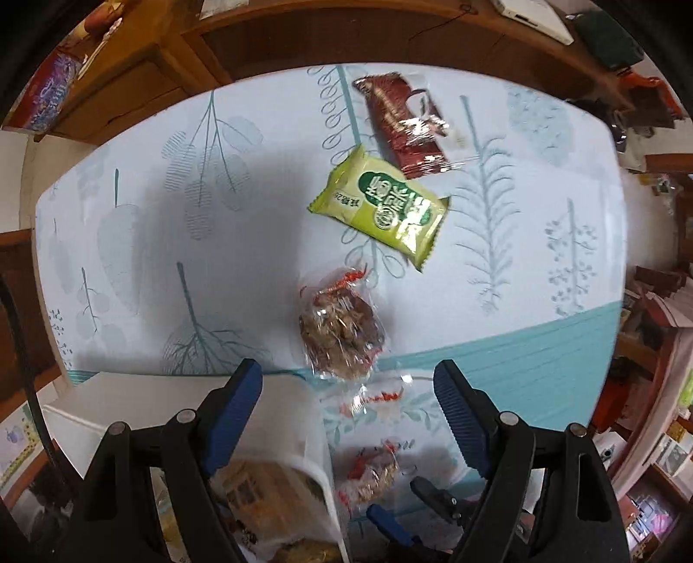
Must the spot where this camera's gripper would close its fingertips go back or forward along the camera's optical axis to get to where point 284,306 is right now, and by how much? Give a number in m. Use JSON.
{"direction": "forward", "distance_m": 0.037}

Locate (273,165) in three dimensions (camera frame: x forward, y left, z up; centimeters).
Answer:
(14.7, 4.4, 7.9)

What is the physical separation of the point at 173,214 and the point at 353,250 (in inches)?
4.91

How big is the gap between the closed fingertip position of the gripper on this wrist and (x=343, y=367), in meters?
0.02

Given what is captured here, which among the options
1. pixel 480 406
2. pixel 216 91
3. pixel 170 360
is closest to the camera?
pixel 480 406

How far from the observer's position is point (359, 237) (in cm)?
16.0

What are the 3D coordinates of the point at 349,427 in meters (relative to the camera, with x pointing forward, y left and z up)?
(0.191, -0.004, -0.105)

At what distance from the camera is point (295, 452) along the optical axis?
97mm

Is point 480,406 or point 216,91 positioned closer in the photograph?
point 480,406

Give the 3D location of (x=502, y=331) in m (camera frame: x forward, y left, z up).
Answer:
(0.181, -0.122, -0.030)

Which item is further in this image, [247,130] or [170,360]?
[170,360]

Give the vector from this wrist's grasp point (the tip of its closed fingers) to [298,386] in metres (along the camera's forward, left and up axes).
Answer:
(0.032, 0.029, -0.024)

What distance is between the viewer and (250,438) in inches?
4.06

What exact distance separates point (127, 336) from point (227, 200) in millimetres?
143

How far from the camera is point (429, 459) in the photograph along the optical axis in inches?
8.16

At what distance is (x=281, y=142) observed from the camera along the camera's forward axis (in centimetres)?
14.4

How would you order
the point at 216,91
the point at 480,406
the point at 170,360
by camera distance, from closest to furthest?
the point at 480,406, the point at 216,91, the point at 170,360

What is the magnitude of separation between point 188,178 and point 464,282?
0.20 metres

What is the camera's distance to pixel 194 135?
0.14m

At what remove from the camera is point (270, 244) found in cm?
15.8

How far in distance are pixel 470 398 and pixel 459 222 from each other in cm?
11.9

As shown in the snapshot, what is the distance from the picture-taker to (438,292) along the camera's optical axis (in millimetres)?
171

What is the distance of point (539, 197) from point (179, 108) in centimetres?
27.9

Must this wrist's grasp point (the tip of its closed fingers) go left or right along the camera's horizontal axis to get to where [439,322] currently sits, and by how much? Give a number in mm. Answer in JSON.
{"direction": "right", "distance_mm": 65}

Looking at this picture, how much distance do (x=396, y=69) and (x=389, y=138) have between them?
0.07 m

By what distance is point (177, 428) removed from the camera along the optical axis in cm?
6.5
